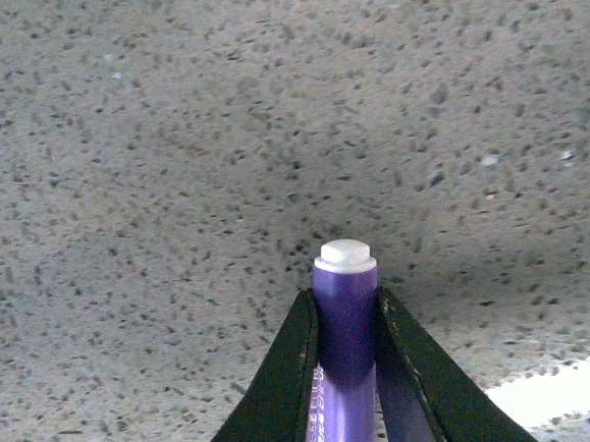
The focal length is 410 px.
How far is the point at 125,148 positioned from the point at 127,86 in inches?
0.64

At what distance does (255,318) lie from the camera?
109 millimetres

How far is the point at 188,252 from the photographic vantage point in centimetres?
11.0

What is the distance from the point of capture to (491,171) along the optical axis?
0.313 ft

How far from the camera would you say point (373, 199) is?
0.329 feet

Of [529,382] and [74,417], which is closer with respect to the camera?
[529,382]

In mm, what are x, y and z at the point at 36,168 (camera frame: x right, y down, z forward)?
(-73, -15, 115)

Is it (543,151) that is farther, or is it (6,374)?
(6,374)

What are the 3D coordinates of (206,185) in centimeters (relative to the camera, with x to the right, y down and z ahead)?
(-2.3, -0.9, 10.7)

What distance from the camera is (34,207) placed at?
0.12 meters

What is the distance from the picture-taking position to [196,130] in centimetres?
10.6

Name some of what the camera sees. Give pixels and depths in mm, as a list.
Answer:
- purple pen [343,347]: 91 mm

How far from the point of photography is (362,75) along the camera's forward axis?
98 mm

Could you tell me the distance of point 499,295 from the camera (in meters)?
0.10

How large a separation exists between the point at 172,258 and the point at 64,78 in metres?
0.06

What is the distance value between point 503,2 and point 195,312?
4.25 inches

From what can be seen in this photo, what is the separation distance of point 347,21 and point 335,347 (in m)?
0.08
